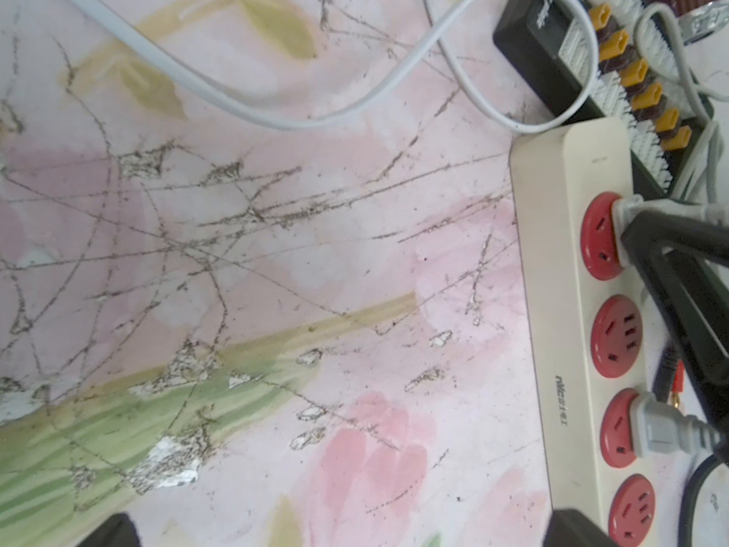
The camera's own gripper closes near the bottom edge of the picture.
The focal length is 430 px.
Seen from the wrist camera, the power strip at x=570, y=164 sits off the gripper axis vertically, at 5.2 cm up.
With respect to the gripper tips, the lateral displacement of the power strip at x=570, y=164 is 9.5 cm right.
